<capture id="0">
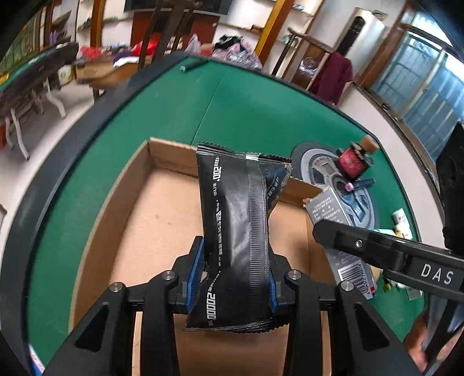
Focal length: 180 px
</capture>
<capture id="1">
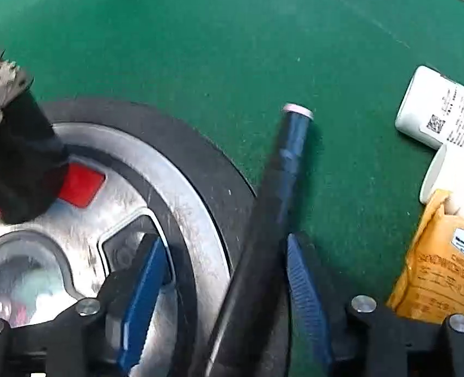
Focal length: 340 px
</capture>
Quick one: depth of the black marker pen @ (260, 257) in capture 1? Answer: 12 centimeters
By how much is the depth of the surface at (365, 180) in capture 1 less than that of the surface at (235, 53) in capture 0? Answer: 110 centimeters
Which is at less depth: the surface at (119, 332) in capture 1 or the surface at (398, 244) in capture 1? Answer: the surface at (119, 332) in capture 1
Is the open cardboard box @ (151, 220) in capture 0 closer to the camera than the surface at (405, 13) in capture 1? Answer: yes
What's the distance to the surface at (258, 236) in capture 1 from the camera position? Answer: 12 centimeters
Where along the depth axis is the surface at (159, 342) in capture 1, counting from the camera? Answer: 12 centimeters
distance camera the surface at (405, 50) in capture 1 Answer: 19 centimeters
